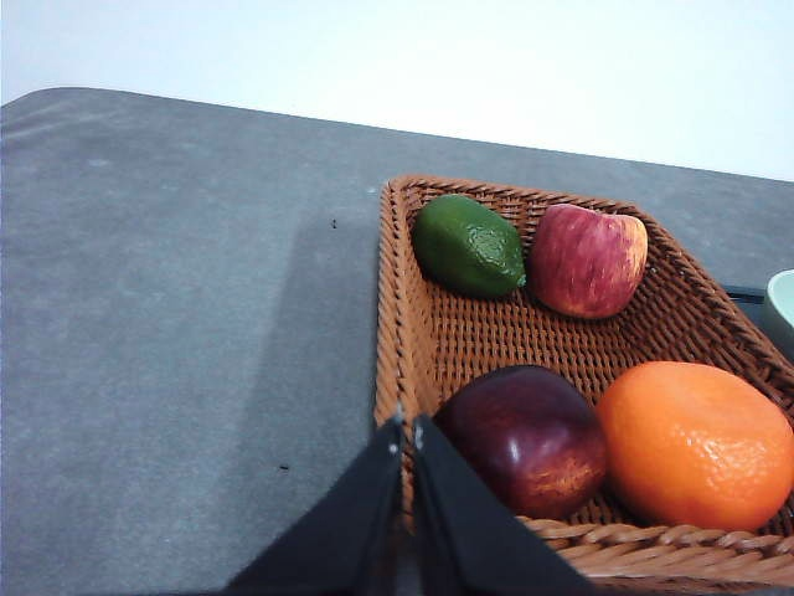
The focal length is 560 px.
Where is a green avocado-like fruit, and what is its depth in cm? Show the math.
Pixel: (467, 247)
Endpoints: (417, 218), (525, 282)
Size in pixels = sqrt((525 - 417)^2 + (282 - 218)^2) = 126 px
Physical size: about 8.2 cm
Depth = focal length * physical size / size in pixels = 560 * 8.2 / 126 = 36.4 cm
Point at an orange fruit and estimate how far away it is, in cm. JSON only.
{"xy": [699, 446], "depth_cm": 21.1}
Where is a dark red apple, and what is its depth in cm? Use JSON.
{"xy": [519, 422], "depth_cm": 20.3}
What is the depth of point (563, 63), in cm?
67.8
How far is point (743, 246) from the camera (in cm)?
55.9
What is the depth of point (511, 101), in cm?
70.1
